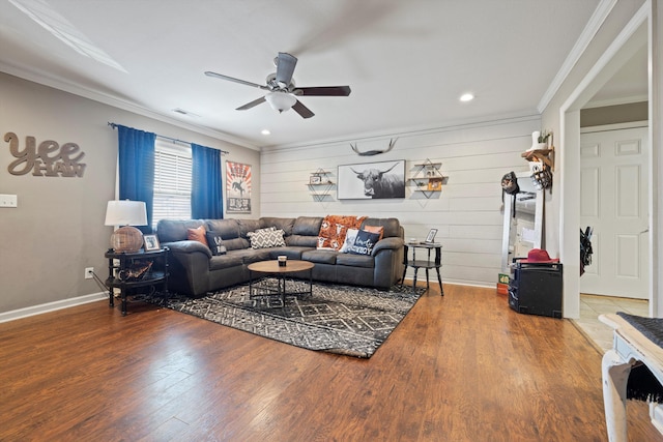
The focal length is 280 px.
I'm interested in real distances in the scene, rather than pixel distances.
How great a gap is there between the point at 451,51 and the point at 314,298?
9.76 feet

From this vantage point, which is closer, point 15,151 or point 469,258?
point 15,151

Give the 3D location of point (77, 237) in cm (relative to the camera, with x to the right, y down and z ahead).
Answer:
(-300, 20, 325)

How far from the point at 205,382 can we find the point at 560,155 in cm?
379

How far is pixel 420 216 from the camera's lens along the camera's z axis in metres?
4.56

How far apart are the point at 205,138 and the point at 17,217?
2.67m

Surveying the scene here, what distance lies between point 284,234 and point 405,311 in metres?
2.91

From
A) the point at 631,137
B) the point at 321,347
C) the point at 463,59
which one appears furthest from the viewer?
the point at 631,137

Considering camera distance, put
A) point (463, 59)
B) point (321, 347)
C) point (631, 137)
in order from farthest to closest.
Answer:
point (631, 137), point (463, 59), point (321, 347)

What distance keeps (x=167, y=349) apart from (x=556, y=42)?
4.13 metres

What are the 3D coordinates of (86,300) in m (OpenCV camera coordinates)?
(-2.96, 0.96, 3.32)

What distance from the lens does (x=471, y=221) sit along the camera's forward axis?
165 inches

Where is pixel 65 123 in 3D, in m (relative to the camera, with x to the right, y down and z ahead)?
(-3.04, -1.11, 3.15)

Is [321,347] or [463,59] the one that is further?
[463,59]

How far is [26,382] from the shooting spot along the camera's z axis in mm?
1723

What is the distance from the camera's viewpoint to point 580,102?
8.61 ft

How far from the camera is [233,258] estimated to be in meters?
3.87

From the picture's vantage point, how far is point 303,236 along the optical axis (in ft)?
16.8

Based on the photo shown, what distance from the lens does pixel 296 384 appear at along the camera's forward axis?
5.59 ft

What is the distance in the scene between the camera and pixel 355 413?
4.78 ft

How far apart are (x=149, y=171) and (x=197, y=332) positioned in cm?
263

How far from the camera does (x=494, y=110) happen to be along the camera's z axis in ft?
12.6

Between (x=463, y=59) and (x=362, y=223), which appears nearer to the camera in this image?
(x=463, y=59)
